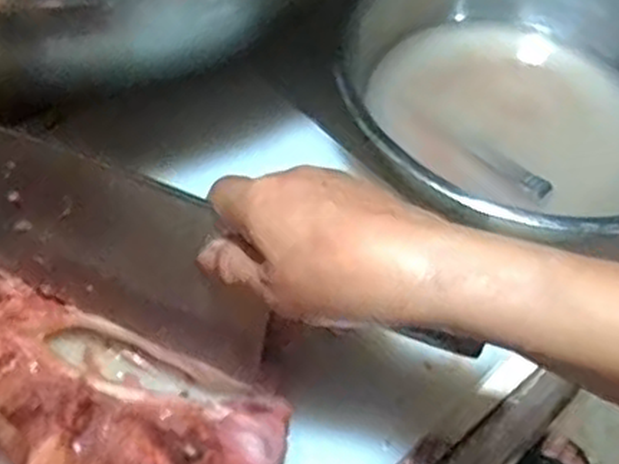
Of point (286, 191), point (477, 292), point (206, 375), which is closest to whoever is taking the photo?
point (477, 292)

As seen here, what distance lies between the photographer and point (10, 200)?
43.3 cm

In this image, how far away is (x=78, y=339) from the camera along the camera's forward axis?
46.9cm

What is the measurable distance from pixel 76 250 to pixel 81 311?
44 mm

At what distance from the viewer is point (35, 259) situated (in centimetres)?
45.1

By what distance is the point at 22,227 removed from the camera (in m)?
0.440

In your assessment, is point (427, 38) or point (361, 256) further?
point (427, 38)

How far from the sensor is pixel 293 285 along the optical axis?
0.346 meters

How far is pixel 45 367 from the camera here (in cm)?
44.9

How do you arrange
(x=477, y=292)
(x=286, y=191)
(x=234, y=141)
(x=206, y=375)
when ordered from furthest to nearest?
(x=234, y=141) → (x=206, y=375) → (x=286, y=191) → (x=477, y=292)

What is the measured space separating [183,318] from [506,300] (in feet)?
0.616

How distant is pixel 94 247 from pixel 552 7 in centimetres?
43.3

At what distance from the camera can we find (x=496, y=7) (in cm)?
65.5

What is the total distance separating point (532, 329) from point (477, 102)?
0.345m

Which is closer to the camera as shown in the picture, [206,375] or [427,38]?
[206,375]

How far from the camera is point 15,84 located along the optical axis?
51.4 centimetres

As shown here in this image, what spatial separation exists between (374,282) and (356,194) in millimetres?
50

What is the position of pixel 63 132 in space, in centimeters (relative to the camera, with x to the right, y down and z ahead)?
(-18.2, -7.3, 58.3)

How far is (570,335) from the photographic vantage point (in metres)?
0.323

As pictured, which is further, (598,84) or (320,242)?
(598,84)

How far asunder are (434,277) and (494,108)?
34.7cm

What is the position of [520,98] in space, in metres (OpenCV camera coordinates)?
(0.168, -0.107, 0.642)

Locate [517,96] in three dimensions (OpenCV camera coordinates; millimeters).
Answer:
(166, -109, 643)
